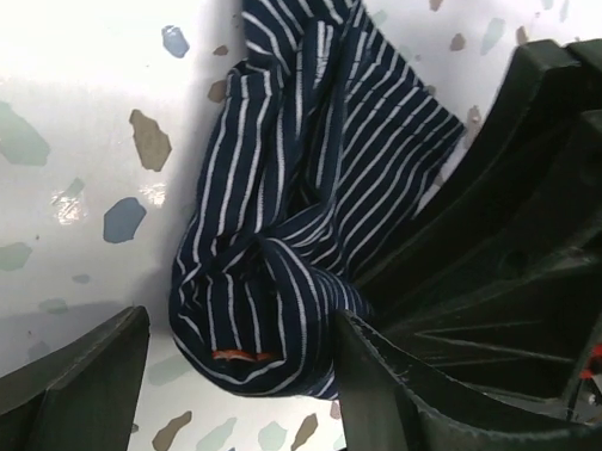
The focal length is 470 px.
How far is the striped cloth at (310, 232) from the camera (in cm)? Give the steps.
Actual span: about 13.5 cm
Edge pixels: (275, 396), (361, 3)
Span in the image = sqrt((361 - 275)^2 + (396 - 3)^2) = 402 px
Depth = focal length * actual span / span in the image = 470 * 13.5 / 402 = 15.8 cm
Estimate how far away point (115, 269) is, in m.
0.149
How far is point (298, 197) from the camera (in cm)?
16.7
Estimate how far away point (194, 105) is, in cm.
14.8
